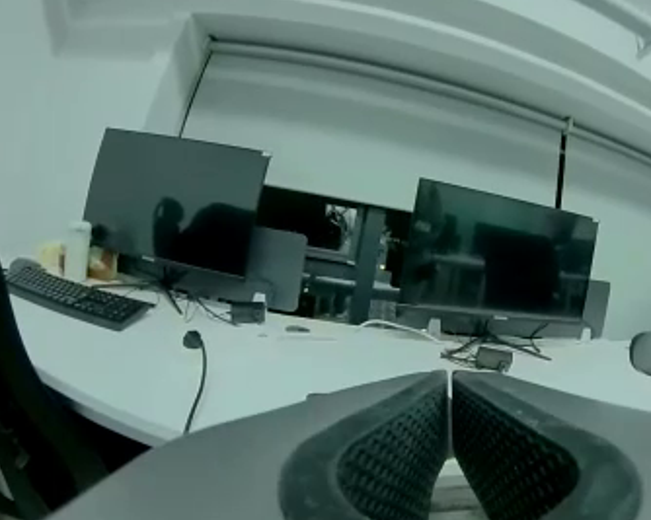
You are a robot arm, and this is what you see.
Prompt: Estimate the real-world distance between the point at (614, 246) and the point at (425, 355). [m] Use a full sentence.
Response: Going straight from the point at (614, 246) to the point at (425, 355) covers 1.228 m.

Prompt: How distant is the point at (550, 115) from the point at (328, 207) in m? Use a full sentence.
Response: As the crow flies, the point at (328, 207) to the point at (550, 115) is 1.112 m.

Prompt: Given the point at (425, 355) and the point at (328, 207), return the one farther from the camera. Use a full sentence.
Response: When the point at (425, 355) and the point at (328, 207) are compared by camera distance, the farther is the point at (328, 207).

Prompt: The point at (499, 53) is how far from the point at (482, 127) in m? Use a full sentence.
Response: Going straight from the point at (482, 127) to the point at (499, 53) covers 0.328 m.

